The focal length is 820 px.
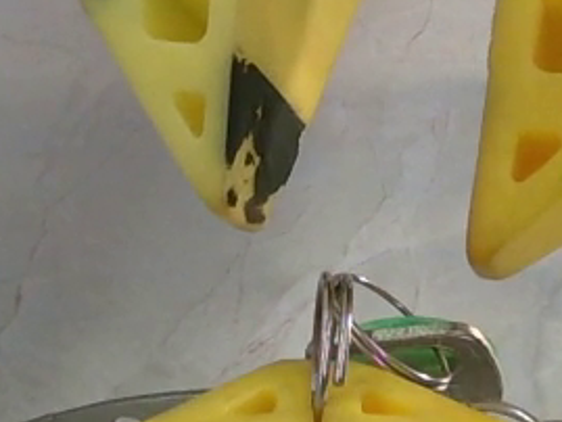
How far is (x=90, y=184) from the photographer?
1.171ft

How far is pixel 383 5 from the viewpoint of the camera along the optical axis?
0.453 m

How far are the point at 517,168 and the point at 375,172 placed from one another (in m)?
0.272

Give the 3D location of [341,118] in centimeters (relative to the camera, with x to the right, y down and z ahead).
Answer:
(2.9, -4.4, 38.6)

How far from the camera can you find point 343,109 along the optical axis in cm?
39.0

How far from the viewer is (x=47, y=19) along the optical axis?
44.8 cm

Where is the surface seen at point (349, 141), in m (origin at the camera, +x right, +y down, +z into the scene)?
(0.032, -0.032, 0.374)

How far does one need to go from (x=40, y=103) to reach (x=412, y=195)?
0.603ft

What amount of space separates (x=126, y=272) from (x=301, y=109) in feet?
0.703

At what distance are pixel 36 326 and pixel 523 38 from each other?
0.838 feet

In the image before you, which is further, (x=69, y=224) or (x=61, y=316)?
(x=69, y=224)

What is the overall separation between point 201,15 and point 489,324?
0.729 feet

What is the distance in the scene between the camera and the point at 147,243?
33.4cm

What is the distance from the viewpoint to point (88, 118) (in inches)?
15.31

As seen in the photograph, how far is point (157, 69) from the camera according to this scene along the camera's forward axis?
10.5 centimetres

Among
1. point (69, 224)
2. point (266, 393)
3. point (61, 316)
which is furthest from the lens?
point (69, 224)

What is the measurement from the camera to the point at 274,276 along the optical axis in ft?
1.054

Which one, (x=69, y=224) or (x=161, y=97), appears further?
(x=69, y=224)

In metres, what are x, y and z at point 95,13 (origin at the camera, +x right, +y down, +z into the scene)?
(-0.025, -0.027, 0.109)

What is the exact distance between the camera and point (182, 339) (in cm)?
30.2

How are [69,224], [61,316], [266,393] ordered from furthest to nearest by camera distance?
[69,224] → [61,316] → [266,393]

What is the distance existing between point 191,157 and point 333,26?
4.0 centimetres
